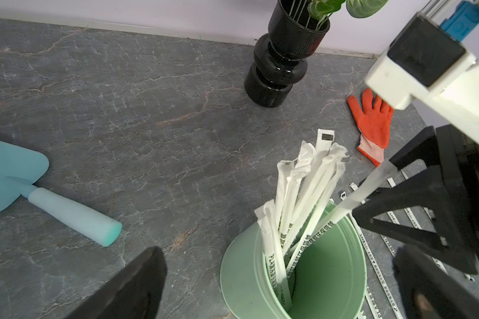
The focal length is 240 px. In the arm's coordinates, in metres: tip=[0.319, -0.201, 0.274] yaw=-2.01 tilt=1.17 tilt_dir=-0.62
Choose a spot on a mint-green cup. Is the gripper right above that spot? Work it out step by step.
Mint-green cup: at (334, 258)
Spot straight below the gripper: (189, 301)
Error right in the picture ≈ 0.122 m
Error up in the picture ≈ 0.031 m
Picture right, in the arm's axes = (cos(yaw), sin(yaw)) = (cos(-2.01), sin(-2.01)) = (-0.425, -0.905)
Picture up, in the arm's axes = (-sin(yaw), cos(yaw)) = (0.905, -0.425)
Move = error right * picture right + error up * picture up = 0.122 * (-0.425, -0.905) + 0.031 * (0.905, -0.425) = (-0.024, -0.124) m
New position = tip + move = (0.319, -0.201) + (-0.024, -0.124) = (0.295, -0.325) m
Distance to move = sqrt((-0.024)^2 + (-0.124)^2) = 0.126 m
Lined up (within 0.02 m)? 0.126 >= 0.02, so no
